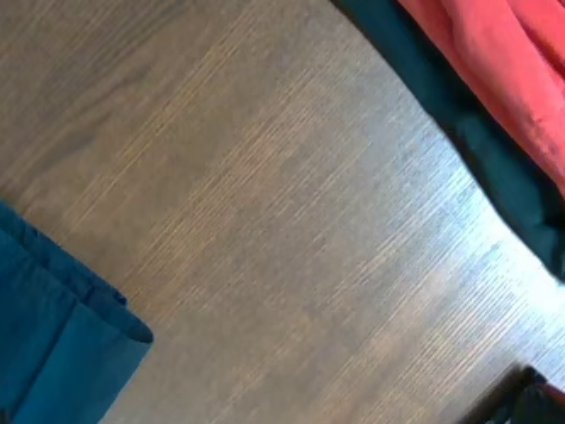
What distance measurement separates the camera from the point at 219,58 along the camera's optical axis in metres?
0.328

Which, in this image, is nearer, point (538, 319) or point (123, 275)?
point (123, 275)

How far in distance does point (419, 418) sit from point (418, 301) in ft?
0.283

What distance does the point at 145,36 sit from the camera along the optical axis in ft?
1.055

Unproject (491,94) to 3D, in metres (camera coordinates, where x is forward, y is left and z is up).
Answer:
(0.319, -0.119, 0.067)

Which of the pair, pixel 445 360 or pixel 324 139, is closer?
pixel 324 139

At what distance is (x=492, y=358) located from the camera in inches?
15.15

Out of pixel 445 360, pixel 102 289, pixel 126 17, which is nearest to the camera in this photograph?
pixel 126 17

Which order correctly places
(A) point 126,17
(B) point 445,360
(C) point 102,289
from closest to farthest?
(A) point 126,17, (C) point 102,289, (B) point 445,360

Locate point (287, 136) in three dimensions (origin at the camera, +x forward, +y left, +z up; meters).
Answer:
(0.341, -0.003, 0.047)

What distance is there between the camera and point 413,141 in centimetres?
35.0

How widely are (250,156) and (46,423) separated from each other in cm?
21.7

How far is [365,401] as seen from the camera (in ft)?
1.250

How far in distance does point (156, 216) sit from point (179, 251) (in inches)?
1.05

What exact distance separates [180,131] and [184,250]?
7.5 cm

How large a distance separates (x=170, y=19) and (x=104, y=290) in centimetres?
17.3

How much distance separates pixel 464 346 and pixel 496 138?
0.468 feet

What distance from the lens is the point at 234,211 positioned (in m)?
0.347

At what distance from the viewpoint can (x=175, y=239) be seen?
1.136 feet

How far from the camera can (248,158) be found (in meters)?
0.341

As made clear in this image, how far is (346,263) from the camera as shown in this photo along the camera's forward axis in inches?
14.20

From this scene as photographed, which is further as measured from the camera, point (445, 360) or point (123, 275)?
point (445, 360)

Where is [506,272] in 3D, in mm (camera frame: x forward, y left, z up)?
(374, -148, -40)
